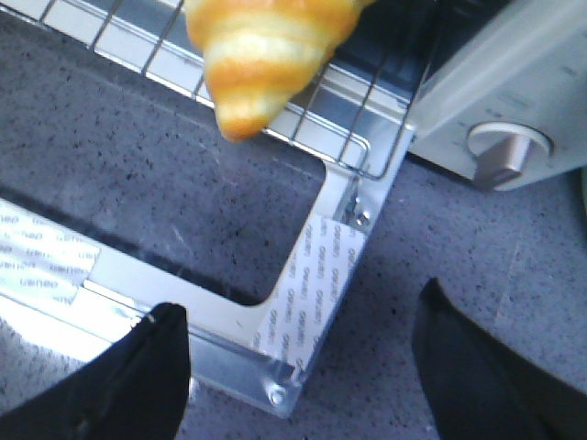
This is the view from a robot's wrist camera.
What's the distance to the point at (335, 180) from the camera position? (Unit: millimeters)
Estimated at 238 millimeters.
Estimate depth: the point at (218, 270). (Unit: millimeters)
254 millimeters from the camera.
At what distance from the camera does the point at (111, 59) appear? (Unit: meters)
The depth is 0.222 meters.
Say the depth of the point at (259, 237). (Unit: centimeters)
The camera is 26.1 centimeters from the point at (259, 237).
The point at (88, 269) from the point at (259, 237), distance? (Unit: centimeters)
Best guess: 9.2 centimeters.
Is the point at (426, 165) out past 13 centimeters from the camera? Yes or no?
yes
